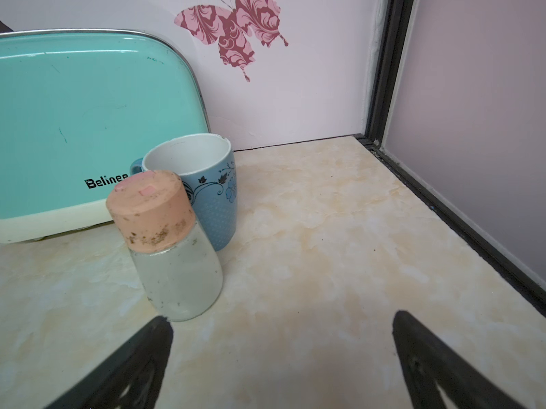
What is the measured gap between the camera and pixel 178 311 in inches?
8.07

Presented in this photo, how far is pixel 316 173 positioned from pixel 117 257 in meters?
0.293

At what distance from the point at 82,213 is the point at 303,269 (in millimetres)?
271

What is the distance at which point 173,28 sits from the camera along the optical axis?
37.8 cm

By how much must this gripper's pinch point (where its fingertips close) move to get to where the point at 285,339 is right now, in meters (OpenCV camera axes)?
(0.006, 0.057, 0.096)

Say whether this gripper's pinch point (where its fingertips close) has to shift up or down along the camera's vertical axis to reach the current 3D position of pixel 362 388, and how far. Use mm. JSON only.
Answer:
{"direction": "down", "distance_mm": 74}

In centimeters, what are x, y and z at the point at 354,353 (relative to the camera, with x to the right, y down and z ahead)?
(6.4, 10.9, 18.0)

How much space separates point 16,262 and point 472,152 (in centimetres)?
59.0

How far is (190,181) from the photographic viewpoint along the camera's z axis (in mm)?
197

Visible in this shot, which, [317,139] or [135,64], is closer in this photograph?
[135,64]

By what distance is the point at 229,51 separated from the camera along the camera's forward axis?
40.8 centimetres

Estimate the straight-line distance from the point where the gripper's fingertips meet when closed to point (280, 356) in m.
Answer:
0.108

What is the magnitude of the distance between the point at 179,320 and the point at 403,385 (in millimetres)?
185

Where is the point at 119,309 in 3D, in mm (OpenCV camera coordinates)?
(-146, 93, 227)

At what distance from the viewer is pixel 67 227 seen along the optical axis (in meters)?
0.289

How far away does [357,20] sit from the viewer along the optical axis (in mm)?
414

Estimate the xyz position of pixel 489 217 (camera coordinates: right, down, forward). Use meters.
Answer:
(0.286, 0.016, 0.292)

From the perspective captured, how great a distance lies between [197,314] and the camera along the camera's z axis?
21.1cm

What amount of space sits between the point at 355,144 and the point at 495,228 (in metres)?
0.252

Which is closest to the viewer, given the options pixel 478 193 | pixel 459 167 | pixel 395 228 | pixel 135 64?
pixel 135 64

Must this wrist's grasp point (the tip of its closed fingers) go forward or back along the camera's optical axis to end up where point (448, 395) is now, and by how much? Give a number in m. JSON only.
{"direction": "back", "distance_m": 0.031}

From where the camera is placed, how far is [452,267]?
0.228 m

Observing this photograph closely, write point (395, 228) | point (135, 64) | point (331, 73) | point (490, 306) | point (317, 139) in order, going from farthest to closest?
point (317, 139) → point (331, 73) → point (395, 228) → point (135, 64) → point (490, 306)

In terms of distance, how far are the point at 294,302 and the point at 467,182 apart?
0.300 metres

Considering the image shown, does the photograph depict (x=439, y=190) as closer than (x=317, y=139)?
Yes

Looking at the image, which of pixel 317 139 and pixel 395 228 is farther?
pixel 317 139

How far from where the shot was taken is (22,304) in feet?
0.784
